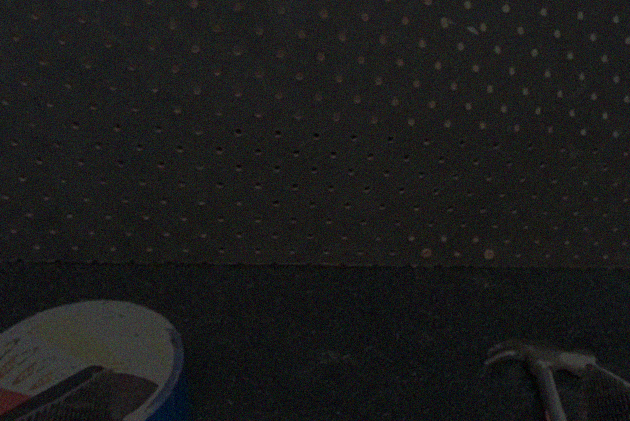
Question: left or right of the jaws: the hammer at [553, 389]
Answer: Right

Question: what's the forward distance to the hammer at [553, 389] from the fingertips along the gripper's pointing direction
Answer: Roughly 13.2 centimeters

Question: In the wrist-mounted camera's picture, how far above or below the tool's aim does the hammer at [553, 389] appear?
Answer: 14.5 centimeters down

